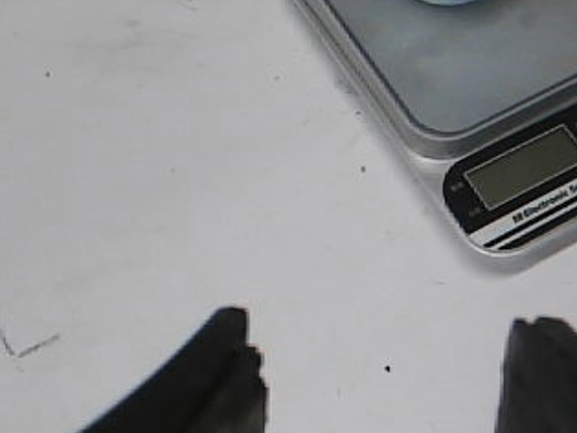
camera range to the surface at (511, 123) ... 15.3 inches
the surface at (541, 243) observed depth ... 14.6 inches
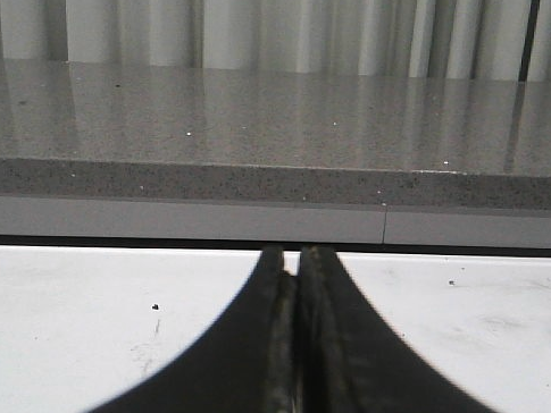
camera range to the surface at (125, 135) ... 25.7 inches
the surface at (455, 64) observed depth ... 40.2 inches
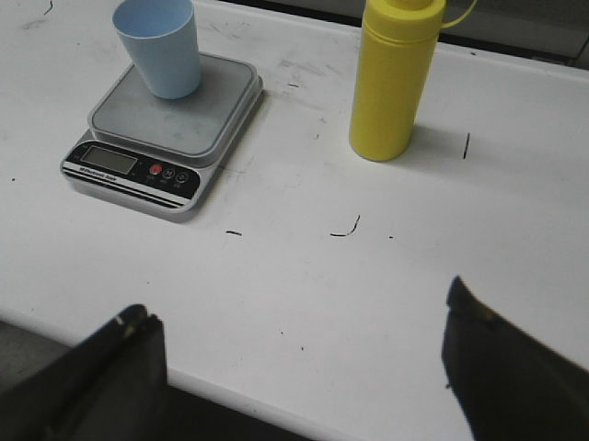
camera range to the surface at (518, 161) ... 18.6 inches
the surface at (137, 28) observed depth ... 17.4 inches
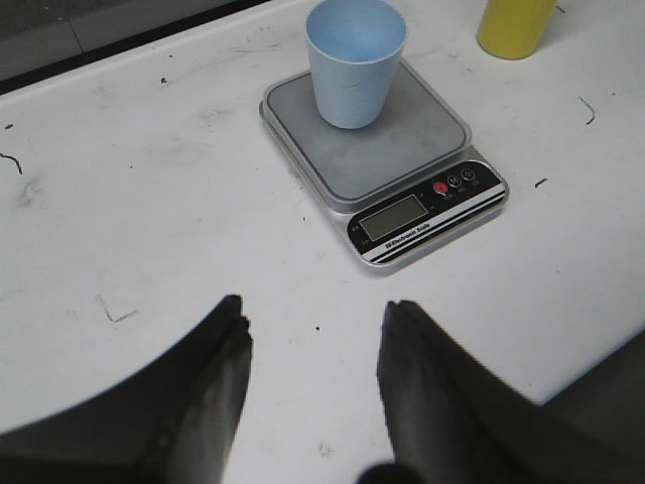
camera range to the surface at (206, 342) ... 3.7 inches
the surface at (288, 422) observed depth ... 13.2 inches
